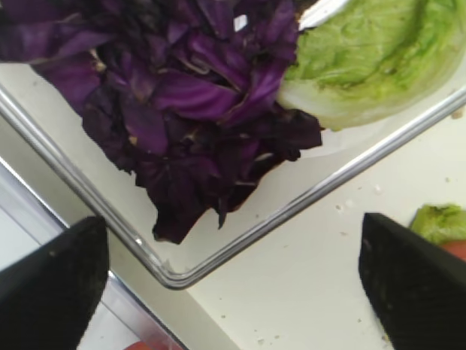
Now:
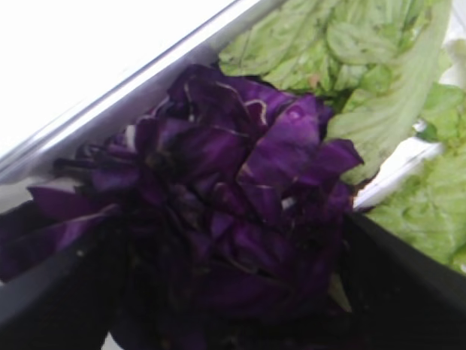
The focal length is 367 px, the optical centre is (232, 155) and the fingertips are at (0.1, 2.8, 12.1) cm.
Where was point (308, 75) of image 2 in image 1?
out of view
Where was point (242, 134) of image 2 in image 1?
out of view
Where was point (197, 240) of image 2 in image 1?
[154, 41]
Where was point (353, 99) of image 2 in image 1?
out of view
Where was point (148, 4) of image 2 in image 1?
out of view
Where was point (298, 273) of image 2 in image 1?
[247, 79]
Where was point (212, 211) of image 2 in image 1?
[168, 19]
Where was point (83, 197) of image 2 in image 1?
[47, 1]
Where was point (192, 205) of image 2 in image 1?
[149, 8]
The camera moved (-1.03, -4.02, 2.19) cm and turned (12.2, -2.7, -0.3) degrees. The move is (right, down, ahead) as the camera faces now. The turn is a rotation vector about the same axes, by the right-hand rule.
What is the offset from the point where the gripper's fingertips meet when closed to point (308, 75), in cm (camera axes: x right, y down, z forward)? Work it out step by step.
Match in image 1: out of view, so can't triangulate
Depth: about 12.9 cm
Right of the camera = (x - centre x) * depth / focal length = (308 - 232) * 12.9 / 367 = 2.7 cm
Down from the camera = (y - centre y) * depth / focal length = (75 - 155) * 12.9 / 367 = -2.8 cm
Offset = (right, down, depth) - fingertips = (2.7, -2.8, 12.9) - (0.1, 2.8, 12.1) = (2.6, -5.6, 0.8) cm
Would closing now pinch that exact spot? no
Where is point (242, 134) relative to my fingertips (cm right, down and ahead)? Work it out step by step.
Match in image 1: out of view, so can't triangulate
Depth: about 12.6 cm
Right of the camera = (x - centre x) * depth / focal length = (242 - 232) * 12.6 / 367 = 0.3 cm
Down from the camera = (y - centre y) * depth / focal length = (134 - 155) * 12.6 / 367 = -0.7 cm
Offset = (right, down, depth) - fingertips = (0.3, -0.7, 12.6) - (0.1, 2.8, 12.1) = (0.2, -3.5, 0.5) cm
Would closing now pinch that exact spot? no
